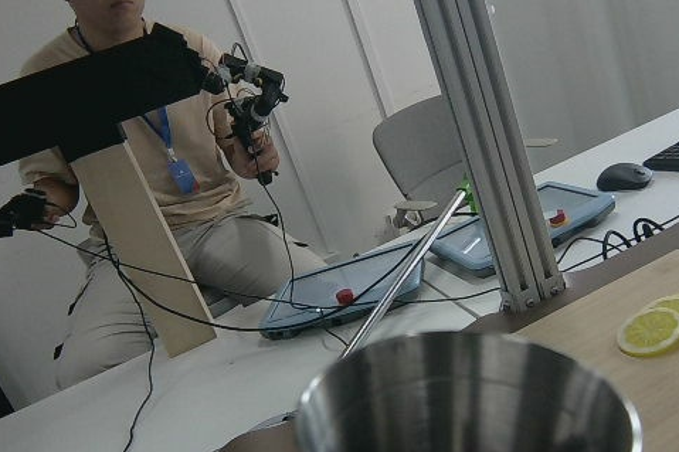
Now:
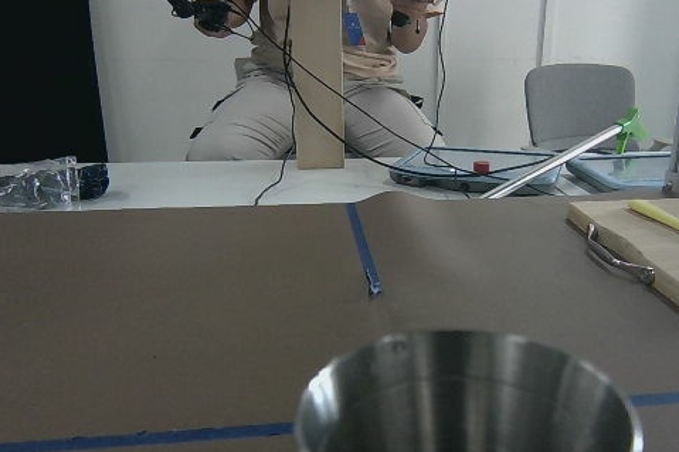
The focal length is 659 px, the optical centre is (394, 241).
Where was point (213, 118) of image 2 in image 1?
[70, 328]
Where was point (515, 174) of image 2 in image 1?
[381, 291]
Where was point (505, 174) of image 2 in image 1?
[372, 295]
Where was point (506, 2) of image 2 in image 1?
[328, 67]
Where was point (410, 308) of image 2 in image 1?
out of view
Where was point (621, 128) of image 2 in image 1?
[464, 192]
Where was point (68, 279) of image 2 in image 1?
out of view
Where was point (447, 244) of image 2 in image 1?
out of view
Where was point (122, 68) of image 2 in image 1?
out of view
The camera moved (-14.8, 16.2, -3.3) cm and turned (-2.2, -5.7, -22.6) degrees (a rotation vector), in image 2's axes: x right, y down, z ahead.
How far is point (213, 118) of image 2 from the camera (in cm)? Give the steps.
Match in image 1: (70, 328)
Lens distortion: small
Without the rotation = (70, 328) rotated by (2.2, 5.7, 22.6) degrees = (143, 187)
Parallax in x = 143 - 213 = -70 px
Pixels from centre = 143 - 394 = -251 px
Depth = (focal length · move right - pixels from centre · move ahead) / parallax = (659 · (-14.8) - (-251) · (-3.3)) / (-70) = (-9753.2 - 828.3) / (-70) = -10581.5 / (-70) = 151.2 cm
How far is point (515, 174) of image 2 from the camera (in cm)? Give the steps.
Match in image 1: (381, 291)
Lens distortion: small
Without the rotation = (381, 291) rotated by (2.2, 5.7, 22.6) degrees = (432, 270)
Parallax in y = 270 - 174 = 96 px
Pixels from centre = 270 - 241 = 29 px
Depth = (focal length · move down - pixels from centre · move ahead) / parallax = (659 · 16.2 - 29 · (-3.3)) / 96 = (10675.8 - (-95.7)) / 96 = 10771.5 / 96 = 112.2 cm
